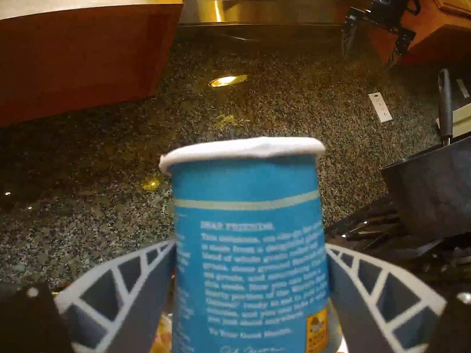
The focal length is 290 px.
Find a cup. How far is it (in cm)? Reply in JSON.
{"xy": [249, 264], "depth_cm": 8.7}
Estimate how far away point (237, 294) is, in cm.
8.6
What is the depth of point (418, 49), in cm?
101.3
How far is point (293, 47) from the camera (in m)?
0.887
